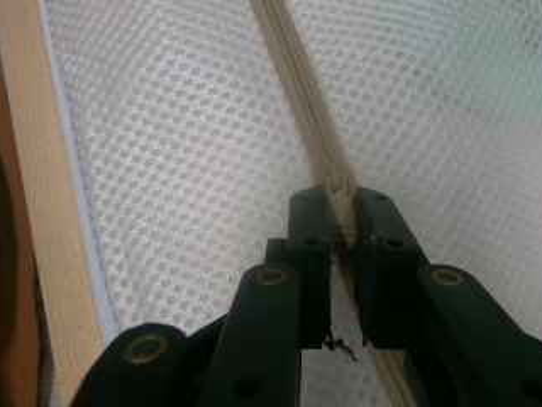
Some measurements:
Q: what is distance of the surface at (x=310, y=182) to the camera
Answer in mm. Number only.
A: 111
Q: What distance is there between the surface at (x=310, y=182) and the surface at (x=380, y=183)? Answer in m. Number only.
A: 0.022
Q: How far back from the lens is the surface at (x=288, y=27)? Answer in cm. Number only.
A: 13.9
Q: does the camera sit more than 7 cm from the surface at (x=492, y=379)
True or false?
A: false
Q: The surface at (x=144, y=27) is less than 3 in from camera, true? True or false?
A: false
